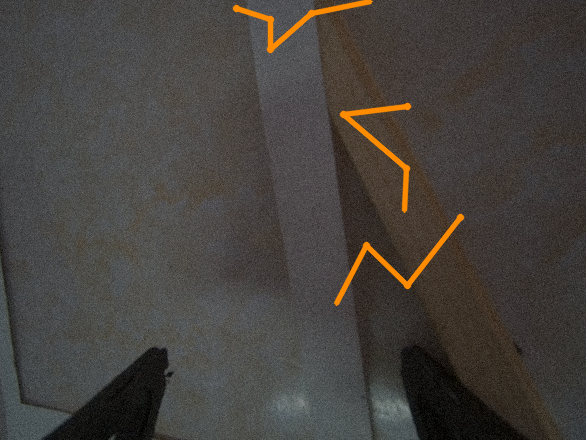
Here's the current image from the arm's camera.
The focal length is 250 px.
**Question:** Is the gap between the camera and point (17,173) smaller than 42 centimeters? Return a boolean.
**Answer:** true

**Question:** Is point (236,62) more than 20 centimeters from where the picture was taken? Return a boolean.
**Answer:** false

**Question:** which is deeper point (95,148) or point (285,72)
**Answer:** It's point (95,148).

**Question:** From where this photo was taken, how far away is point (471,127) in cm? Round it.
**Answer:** It's 9 centimeters away.

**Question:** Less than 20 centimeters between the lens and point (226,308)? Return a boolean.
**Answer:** true

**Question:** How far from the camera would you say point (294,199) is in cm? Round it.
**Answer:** 10 centimeters.

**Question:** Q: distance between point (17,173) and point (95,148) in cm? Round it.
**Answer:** Approximately 10 centimeters.

